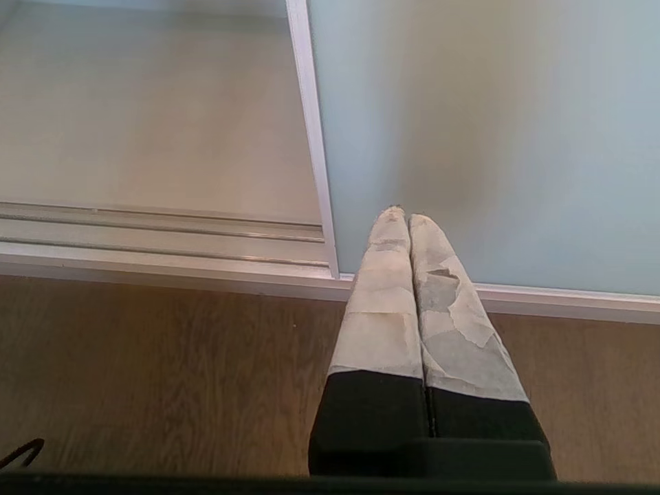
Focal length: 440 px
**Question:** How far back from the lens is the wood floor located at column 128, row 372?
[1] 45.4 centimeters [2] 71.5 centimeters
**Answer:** 2

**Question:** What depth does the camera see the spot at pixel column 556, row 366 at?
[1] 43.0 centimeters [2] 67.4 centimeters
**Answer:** 2

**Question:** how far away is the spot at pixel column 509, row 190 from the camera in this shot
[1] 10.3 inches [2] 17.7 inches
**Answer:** 2

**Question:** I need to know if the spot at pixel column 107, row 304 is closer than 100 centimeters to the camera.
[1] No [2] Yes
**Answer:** 2

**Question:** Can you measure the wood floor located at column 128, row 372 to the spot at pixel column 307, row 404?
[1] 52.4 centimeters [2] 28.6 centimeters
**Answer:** 2

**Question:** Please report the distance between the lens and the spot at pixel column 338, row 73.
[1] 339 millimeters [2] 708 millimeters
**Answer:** 1

